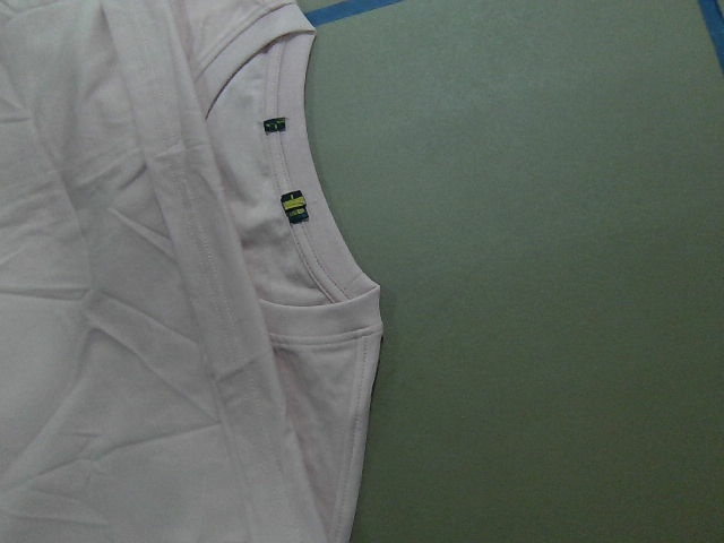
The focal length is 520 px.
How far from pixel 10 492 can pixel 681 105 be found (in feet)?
1.36

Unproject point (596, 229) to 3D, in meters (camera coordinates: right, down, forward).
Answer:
(0.120, -0.021, 0.269)

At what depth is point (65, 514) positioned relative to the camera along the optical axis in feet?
0.93

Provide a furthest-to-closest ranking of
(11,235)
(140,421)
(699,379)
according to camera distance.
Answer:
(11,235) → (140,421) → (699,379)

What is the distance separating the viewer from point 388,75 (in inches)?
11.55

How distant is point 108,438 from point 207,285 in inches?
3.92

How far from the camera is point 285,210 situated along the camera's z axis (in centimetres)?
28.7

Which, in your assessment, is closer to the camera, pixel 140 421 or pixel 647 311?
pixel 647 311

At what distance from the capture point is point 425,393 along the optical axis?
0.27m

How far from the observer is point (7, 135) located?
1.037ft

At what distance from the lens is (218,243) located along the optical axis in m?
0.29

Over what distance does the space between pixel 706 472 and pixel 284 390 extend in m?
0.21

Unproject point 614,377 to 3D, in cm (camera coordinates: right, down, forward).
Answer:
(12.5, 5.3, 25.9)

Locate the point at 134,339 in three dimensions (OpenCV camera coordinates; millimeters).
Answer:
(-127, 39, 291)

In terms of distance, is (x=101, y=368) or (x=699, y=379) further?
(x=101, y=368)

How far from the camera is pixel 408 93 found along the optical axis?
0.953 feet

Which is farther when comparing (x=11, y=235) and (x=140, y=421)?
(x=11, y=235)

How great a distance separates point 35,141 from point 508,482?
0.33 m

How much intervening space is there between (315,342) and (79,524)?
0.16m

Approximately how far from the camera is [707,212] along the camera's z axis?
10.37 inches

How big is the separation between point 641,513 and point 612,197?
15.5 cm

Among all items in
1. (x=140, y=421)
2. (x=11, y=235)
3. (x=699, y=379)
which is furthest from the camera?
(x=11, y=235)

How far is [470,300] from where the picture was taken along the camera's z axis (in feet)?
0.89
